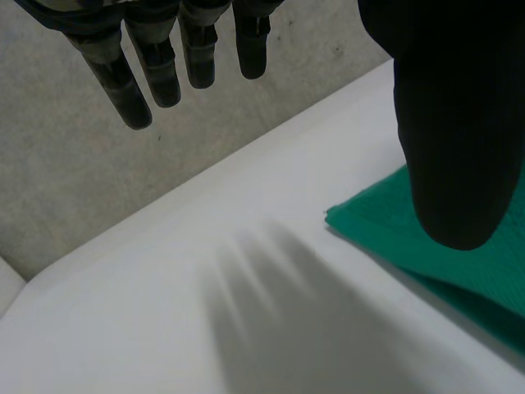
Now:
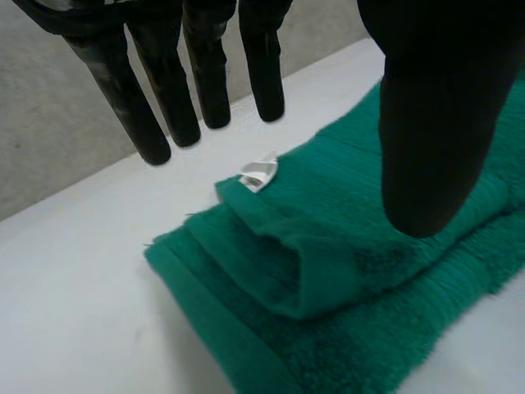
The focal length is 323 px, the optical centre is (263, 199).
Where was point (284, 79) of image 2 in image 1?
hidden
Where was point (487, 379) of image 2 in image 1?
out of view
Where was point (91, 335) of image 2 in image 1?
hidden
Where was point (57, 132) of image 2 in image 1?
[189, 124]
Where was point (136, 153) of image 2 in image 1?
[255, 140]
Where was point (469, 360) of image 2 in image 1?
out of view
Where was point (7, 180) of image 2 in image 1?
[152, 168]
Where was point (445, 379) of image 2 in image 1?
out of view
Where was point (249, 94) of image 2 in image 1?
[362, 76]
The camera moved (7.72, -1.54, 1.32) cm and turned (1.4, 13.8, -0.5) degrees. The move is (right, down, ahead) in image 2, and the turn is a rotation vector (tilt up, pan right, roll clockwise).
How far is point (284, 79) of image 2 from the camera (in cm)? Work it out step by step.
In image 1: hidden, so can't triangulate
Depth: about 77.7 cm
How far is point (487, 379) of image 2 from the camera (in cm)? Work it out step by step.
In image 1: out of view, so can't triangulate
Depth: about 20.3 cm
